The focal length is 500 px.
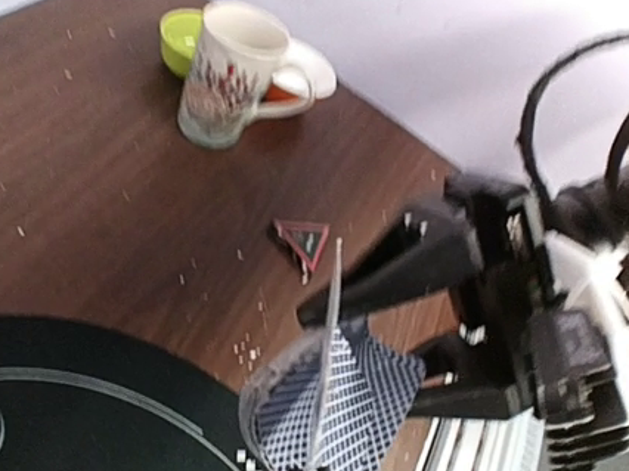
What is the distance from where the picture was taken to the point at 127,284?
40.1cm

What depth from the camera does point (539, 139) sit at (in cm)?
71.2

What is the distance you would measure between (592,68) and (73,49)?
2.314ft

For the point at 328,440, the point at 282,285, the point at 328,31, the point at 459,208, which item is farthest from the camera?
the point at 328,31

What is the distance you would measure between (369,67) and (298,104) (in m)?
0.292

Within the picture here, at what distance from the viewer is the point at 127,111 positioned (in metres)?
0.516

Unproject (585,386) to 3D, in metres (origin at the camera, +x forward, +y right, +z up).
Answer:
(0.111, 0.070, -0.038)

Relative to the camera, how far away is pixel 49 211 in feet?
1.322

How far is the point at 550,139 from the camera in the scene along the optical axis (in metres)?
0.703

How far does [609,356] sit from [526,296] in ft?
0.221

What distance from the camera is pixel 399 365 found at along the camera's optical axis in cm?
20.9

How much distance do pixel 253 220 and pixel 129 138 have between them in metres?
0.161

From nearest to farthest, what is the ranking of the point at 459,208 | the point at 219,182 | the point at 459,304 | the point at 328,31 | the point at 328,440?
the point at 328,440 → the point at 459,208 → the point at 459,304 → the point at 219,182 → the point at 328,31

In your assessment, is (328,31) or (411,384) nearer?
(411,384)

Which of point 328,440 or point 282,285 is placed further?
point 282,285

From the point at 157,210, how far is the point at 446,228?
13.56 inches

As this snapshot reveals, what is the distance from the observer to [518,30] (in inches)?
25.00

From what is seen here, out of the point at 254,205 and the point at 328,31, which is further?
the point at 328,31

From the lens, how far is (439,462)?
1.409 ft

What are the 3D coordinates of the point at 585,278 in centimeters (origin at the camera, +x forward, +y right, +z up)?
(15.0, 9.1, -1.4)

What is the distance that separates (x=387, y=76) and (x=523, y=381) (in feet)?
2.168

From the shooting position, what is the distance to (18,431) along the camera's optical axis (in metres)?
0.289

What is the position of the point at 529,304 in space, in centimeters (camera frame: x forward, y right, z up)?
(18.2, 8.5, -2.7)
